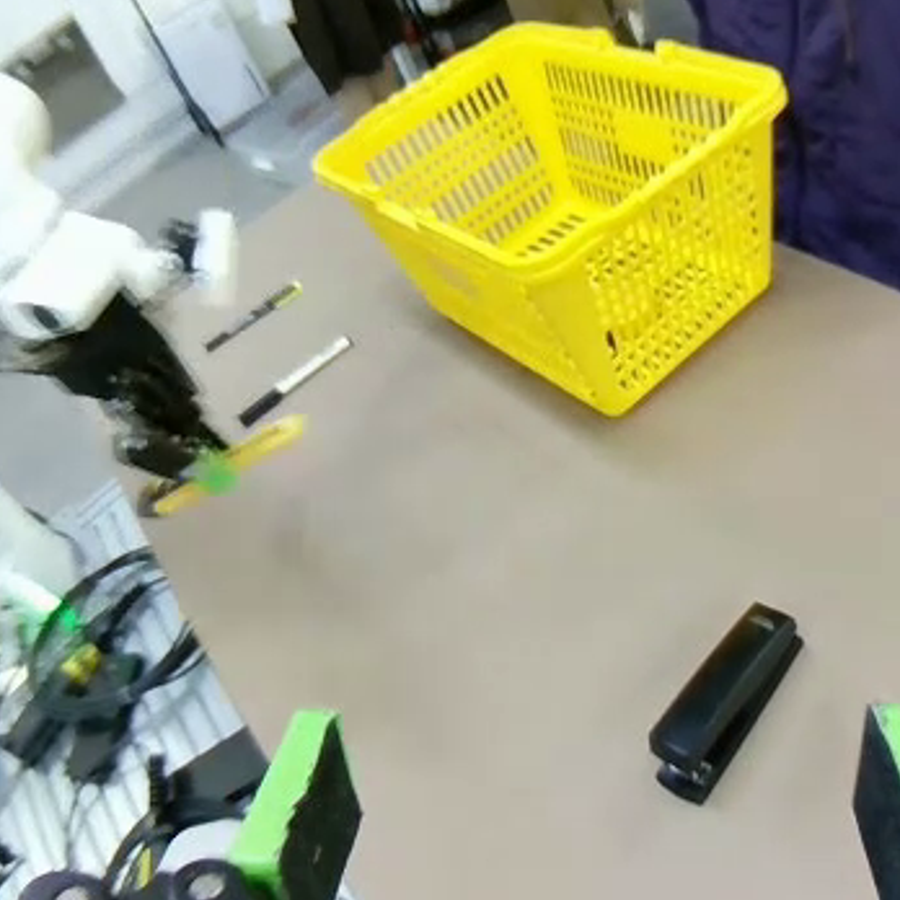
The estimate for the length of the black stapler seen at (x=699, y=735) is 121 mm.
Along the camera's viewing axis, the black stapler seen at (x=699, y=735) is 491 mm out.
